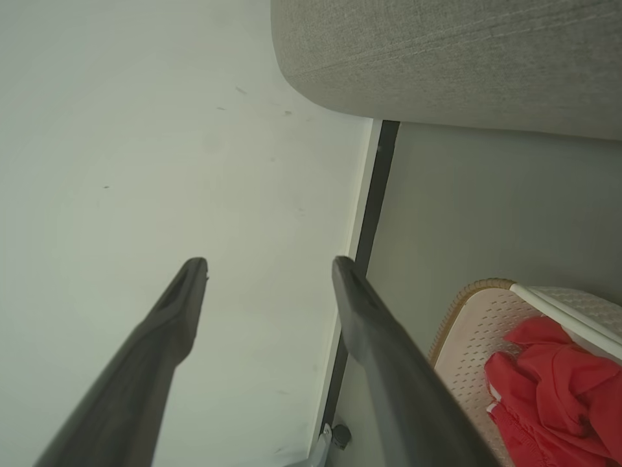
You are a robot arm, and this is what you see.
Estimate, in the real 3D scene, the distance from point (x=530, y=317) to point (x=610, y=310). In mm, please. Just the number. 87
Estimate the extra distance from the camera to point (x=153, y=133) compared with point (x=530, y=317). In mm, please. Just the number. 143
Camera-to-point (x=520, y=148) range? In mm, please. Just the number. 465
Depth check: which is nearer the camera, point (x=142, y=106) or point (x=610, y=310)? point (x=610, y=310)
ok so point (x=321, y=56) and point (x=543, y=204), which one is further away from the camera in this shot point (x=543, y=204)
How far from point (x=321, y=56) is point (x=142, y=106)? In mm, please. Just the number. 371
